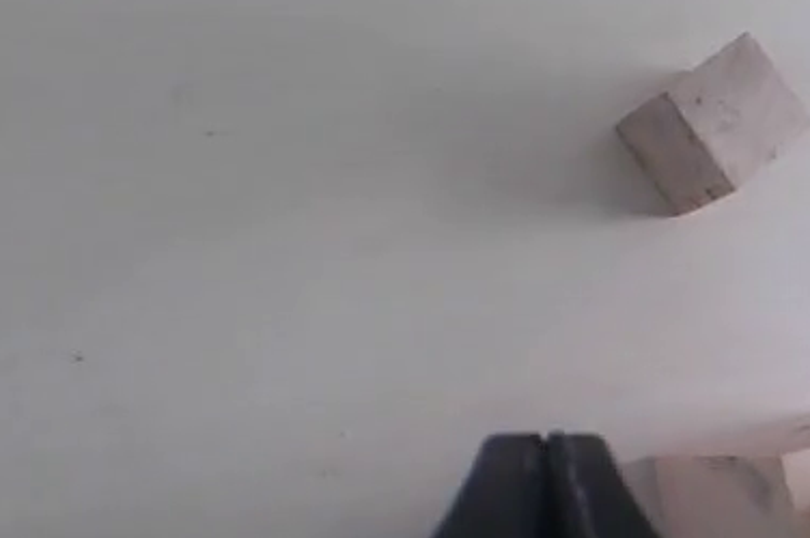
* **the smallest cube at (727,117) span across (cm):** 5
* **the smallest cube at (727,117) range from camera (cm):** 33
